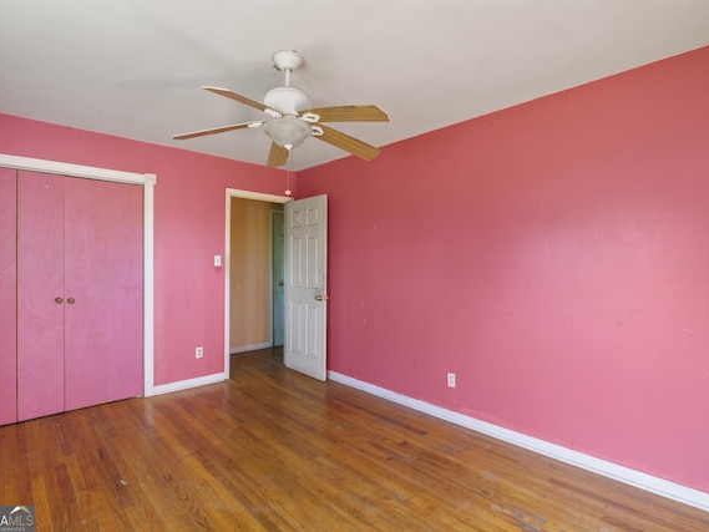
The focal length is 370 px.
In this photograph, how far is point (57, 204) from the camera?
10.4 ft

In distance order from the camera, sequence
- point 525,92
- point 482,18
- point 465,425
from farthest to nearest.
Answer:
point 465,425, point 525,92, point 482,18

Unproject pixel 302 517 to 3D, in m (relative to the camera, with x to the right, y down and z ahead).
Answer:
(-0.28, 1.33, 1.95)

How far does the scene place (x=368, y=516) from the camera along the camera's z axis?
6.43 ft

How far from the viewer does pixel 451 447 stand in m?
2.69

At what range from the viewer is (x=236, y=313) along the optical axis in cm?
545

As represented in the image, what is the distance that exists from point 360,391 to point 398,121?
2.65 metres

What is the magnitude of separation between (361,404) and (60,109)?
3.49m

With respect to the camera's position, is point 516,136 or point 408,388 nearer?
point 516,136

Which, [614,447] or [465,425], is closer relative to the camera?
[614,447]

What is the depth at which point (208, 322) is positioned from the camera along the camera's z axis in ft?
13.4

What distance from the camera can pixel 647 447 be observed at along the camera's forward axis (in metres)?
2.21

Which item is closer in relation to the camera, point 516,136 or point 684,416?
point 684,416

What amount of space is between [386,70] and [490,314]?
1907 mm

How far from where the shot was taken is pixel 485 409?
115 inches

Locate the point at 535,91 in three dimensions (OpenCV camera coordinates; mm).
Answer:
(1240, -1197, 2539)

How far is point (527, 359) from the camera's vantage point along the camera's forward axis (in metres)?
2.70

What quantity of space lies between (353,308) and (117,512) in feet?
8.42

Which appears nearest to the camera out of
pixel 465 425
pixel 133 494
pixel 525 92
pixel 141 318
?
pixel 133 494

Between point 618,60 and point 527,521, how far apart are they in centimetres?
261

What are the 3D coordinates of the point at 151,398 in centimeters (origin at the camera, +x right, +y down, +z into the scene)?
(-199, 129, 362)

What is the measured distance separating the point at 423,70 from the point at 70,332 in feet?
11.7

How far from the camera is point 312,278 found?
14.1 ft
